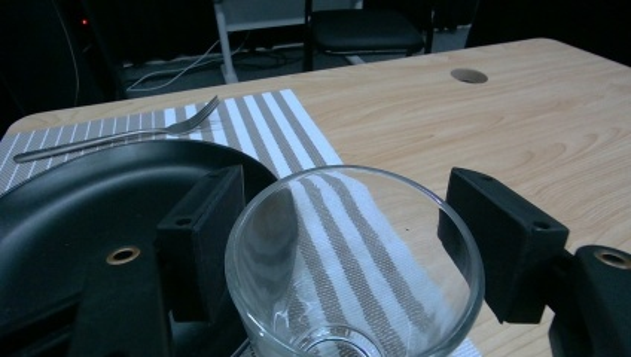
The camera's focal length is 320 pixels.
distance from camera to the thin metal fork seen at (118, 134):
32 cm.
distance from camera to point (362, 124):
35 cm.
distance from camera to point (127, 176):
26 cm.
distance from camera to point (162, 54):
167 cm.
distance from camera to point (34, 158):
30 cm.
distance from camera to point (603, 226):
24 cm.
